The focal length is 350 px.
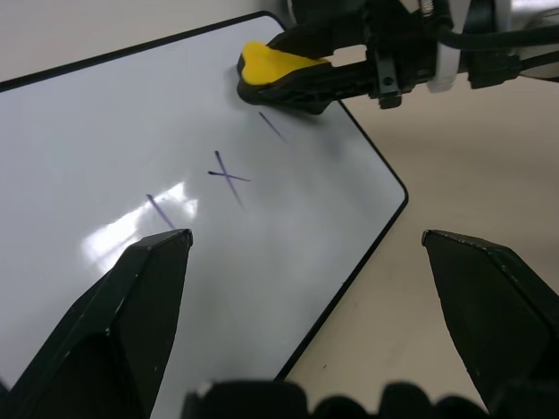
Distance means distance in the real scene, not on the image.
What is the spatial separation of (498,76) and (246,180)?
0.158 metres

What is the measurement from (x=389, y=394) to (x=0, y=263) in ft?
0.524

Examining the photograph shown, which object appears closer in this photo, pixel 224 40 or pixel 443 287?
pixel 443 287

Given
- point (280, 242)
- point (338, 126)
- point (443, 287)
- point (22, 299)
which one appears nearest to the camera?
point (443, 287)

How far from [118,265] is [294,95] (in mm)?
184

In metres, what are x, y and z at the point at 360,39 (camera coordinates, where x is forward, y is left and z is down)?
(0.222, -0.051, -0.108)

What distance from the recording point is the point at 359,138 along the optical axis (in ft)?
0.955

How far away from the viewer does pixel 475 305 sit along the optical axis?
0.079 m

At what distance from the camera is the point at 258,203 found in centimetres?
21.7

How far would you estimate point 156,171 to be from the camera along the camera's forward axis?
19.2 cm

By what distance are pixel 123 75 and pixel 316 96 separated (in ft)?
0.380

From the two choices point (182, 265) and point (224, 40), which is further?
point (224, 40)

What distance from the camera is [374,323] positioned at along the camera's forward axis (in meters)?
0.208

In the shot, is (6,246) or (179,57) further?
(179,57)

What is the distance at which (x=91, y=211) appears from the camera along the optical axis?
168 mm

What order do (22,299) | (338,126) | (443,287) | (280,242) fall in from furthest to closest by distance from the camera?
(338,126), (280,242), (22,299), (443,287)

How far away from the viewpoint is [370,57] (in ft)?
0.667

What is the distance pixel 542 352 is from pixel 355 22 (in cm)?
20.9

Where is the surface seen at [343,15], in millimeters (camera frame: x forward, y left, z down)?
(217, -40, -121)

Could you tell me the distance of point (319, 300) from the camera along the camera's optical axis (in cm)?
21.3

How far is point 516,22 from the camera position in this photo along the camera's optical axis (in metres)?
0.179

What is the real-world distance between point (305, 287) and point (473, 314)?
13.7cm

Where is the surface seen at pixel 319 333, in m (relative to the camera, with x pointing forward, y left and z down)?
(0.204, -0.023, 0.072)
